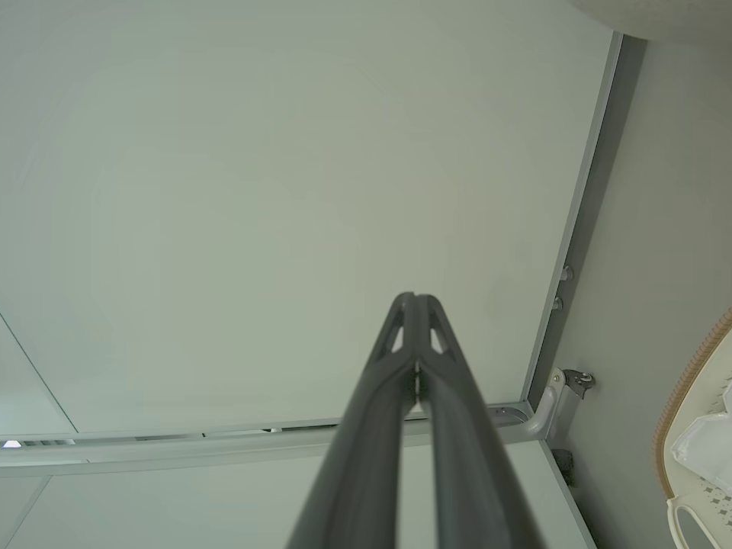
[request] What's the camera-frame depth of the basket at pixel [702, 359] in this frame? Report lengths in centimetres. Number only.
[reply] 34.9
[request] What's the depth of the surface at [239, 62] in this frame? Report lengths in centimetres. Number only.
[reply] 58.5
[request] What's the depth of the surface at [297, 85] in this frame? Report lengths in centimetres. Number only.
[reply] 60.3
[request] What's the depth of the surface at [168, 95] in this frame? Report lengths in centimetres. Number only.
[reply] 60.6
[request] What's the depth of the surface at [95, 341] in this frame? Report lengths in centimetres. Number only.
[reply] 82.5
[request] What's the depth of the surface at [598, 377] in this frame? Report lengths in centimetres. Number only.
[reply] 74.5
